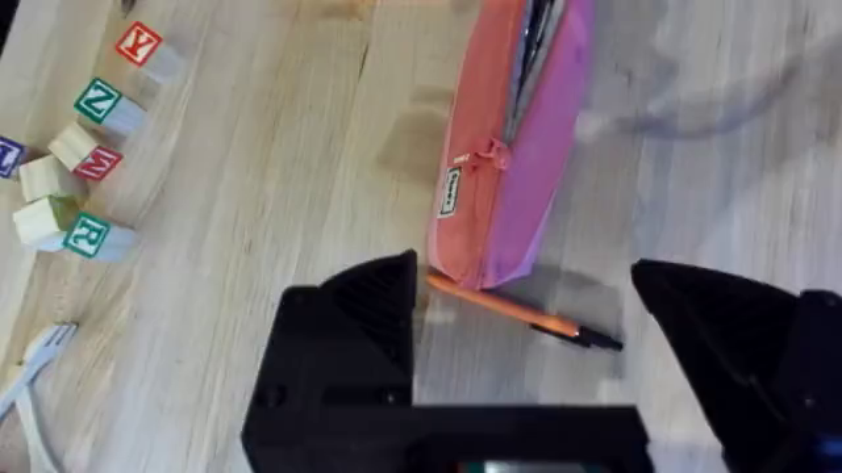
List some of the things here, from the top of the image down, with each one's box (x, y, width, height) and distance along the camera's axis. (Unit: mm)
pink pencil case: [428, 0, 165, 289], 283 mm
wooden letter block: [116, 21, 47, 46], 377 mm
wooden letter block: [75, 78, 70, 57], 372 mm
wooden letter block: [49, 122, 73, 59], 368 mm
wooden letter block: [20, 155, 67, 47], 367 mm
wooden letter block: [13, 197, 66, 55], 359 mm
wooden letter block: [63, 212, 71, 49], 354 mm
orange pen: [426, 273, 196, 78], 339 mm
white plastic fork: [0, 323, 78, 150], 361 mm

